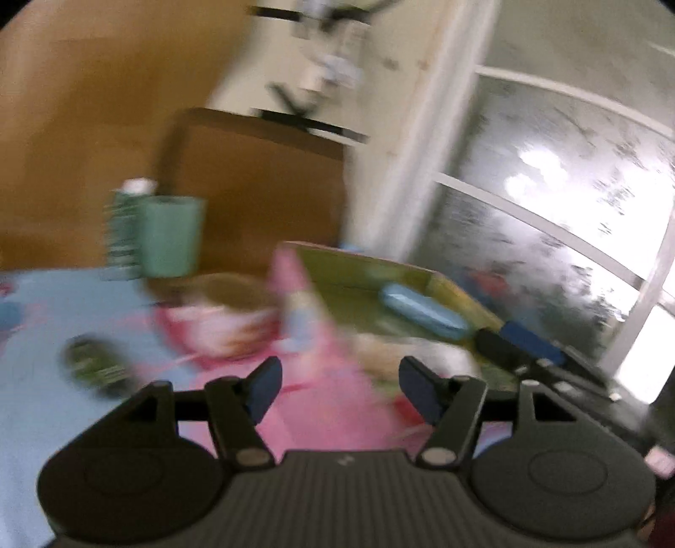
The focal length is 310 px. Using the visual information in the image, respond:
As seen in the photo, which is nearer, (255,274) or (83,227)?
(83,227)

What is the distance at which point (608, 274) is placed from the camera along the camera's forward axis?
0.38 meters

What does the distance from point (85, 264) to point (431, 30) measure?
0.79m

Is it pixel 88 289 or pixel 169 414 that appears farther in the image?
pixel 88 289

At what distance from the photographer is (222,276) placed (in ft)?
1.06

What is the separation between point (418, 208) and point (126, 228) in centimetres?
55.3

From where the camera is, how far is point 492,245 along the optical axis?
0.54 meters

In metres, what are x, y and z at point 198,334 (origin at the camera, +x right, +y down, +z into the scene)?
(-0.138, 0.042, 0.269)

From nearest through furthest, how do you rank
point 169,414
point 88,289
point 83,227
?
point 169,414
point 88,289
point 83,227

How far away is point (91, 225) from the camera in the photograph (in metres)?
0.33

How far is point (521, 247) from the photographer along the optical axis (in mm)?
501

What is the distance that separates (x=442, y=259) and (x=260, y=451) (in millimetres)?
615

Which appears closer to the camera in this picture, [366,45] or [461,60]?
[366,45]

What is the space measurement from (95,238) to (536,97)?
79.0 cm

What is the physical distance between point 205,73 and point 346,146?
283mm

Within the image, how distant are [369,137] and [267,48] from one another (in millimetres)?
272

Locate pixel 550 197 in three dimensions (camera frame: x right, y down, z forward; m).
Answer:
(0.360, -0.163, 0.451)

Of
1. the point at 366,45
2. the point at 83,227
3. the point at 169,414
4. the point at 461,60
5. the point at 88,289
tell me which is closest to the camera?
the point at 169,414

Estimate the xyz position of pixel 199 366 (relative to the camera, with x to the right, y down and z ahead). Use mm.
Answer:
(-133, 70, 257)

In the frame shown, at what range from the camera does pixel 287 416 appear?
245mm

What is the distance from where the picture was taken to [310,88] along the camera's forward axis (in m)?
0.42

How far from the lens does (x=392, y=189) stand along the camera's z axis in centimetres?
64.5

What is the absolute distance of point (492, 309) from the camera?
55.1cm
